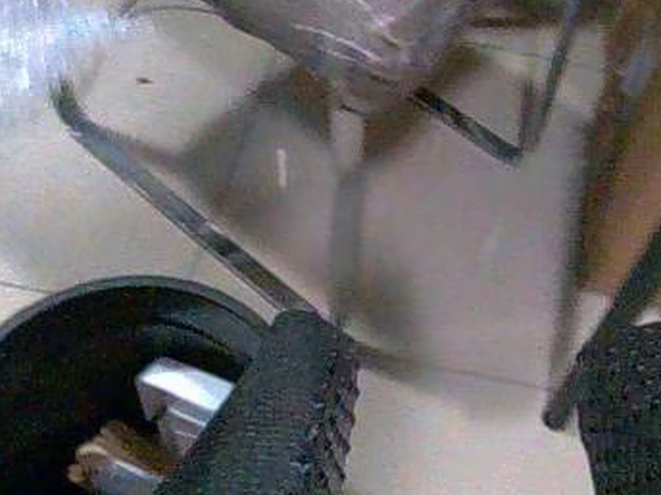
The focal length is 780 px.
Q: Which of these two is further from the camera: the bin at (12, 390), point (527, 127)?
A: Point (527, 127).
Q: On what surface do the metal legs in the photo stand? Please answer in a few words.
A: A light-coloured tiled floor
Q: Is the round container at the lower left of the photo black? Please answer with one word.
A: Yes
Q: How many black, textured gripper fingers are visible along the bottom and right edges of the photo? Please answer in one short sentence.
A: There are two textured gripper fingers visible.
